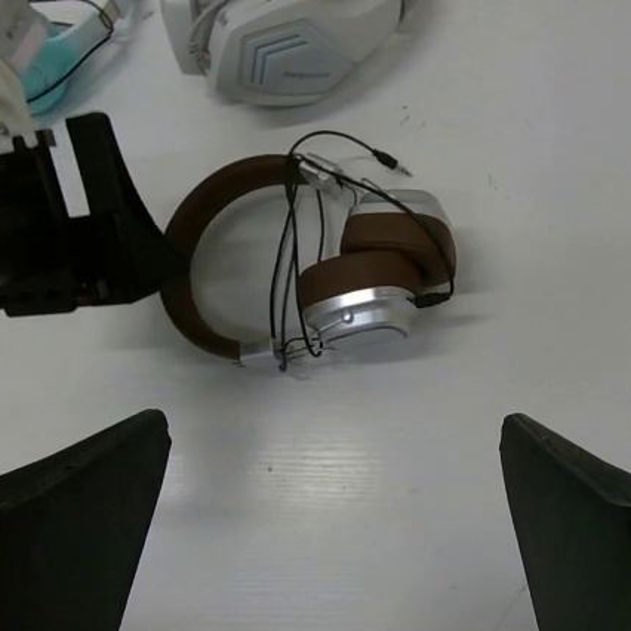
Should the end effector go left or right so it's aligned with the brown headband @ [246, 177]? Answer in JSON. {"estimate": "left"}
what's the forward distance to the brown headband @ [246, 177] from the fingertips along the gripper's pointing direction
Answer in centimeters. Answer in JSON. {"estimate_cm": 28.9}
